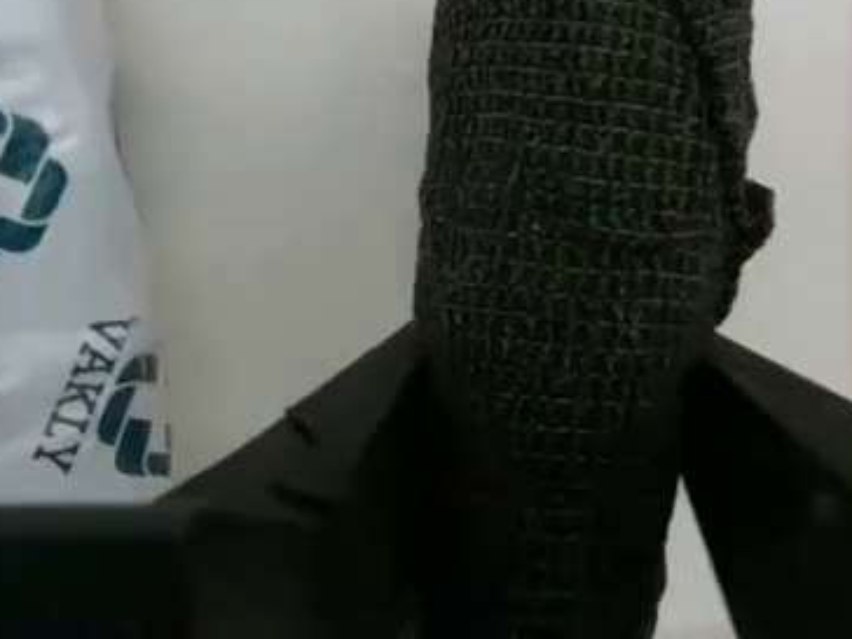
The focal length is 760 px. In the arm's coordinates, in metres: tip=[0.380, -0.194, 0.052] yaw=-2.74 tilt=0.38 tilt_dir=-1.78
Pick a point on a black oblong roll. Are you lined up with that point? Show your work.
Black oblong roll: at (593, 209)
Where the gripper would land: (548, 348)
Gap right in the image ≈ -0.006 m (measured parallel to the ground, though from here the point appears right of the landing spot)
Gap up in the image ≈ 0.022 m
Image right, in the arm's axes = (cos(yaw), sin(yaw)) = (cos(-2.74), sin(-2.74)) = (-0.920, -0.391)
Image up, in the arm's axes = (-sin(yaw), cos(yaw)) = (0.391, -0.920)
Move = gap right * image right + gap up * image up = -0.006 * (-0.920, -0.391) + 0.022 * (0.391, -0.920) = (0.014, -0.018) m
Goal = tip + move = (0.380, -0.194) + (0.014, -0.018) = (0.394, -0.212) m
Length of the move = sqrt(0.014^2 + (-0.018)^2) = 0.023 m
Lined up (within 0.02 m)? 0.023 >= 0.02, so no
